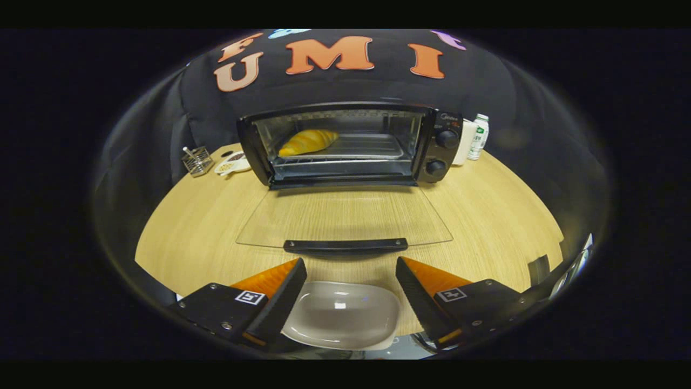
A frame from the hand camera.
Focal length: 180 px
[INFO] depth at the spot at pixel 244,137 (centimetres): 24.5
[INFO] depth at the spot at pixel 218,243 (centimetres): 24.4
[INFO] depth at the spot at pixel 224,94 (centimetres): 58.4
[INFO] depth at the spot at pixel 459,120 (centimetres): 21.3
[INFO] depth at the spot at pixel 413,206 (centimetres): 30.3
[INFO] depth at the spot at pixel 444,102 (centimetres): 63.7
